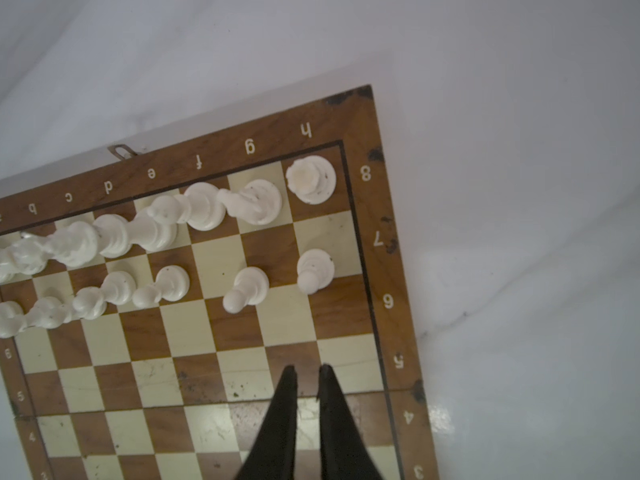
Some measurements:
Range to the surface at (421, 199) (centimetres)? It's 12.2 centimetres away.
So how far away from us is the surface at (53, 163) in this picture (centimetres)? Somewhere near 14.5 centimetres.
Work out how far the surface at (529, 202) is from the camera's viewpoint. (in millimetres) Looks like 117 millimetres.
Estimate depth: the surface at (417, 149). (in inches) Maybe 4.7 inches.
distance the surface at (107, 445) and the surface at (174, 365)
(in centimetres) 6.9 centimetres or so.
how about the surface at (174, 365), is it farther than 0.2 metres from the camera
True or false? False
